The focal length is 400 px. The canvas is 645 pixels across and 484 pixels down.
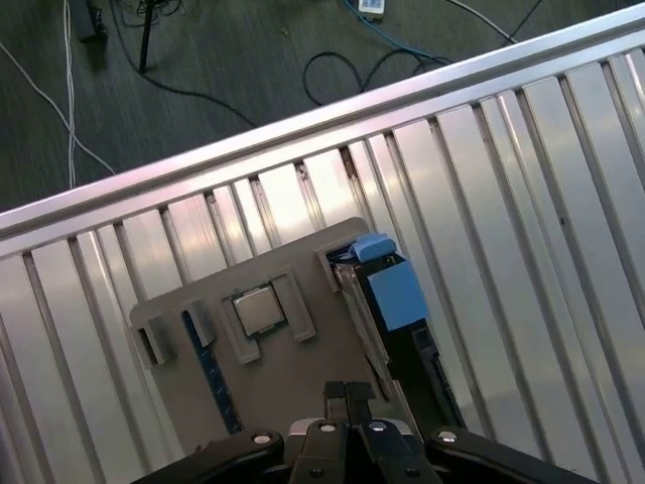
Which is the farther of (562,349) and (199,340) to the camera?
(562,349)

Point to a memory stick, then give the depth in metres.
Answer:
(212, 376), 0.304 metres

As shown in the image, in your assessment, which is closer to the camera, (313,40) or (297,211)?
(297,211)

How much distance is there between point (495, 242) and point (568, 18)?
1.278 meters

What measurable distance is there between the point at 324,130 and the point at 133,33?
113.7 centimetres

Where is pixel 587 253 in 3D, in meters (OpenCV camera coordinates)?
(0.229, 0.006, 0.339)

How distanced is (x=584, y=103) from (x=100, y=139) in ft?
4.043

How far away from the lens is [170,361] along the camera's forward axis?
32.2 cm

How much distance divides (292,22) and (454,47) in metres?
0.492

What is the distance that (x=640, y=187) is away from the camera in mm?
342

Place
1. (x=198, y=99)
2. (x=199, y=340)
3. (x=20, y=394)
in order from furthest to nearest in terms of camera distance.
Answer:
1. (x=198, y=99)
2. (x=20, y=394)
3. (x=199, y=340)

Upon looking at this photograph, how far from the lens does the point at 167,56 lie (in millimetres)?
1181

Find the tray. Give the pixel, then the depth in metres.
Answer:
[291,368], 0.323 metres

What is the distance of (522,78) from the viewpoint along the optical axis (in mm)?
341

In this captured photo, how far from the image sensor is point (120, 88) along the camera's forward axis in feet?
3.872

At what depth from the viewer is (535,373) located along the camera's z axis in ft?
1.101

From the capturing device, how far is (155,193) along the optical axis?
0.334 m

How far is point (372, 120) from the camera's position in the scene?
33.9 cm

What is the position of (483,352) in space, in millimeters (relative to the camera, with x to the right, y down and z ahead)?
(137, 89, 335)

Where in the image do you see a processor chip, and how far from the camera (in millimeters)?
[254,311], 314 millimeters
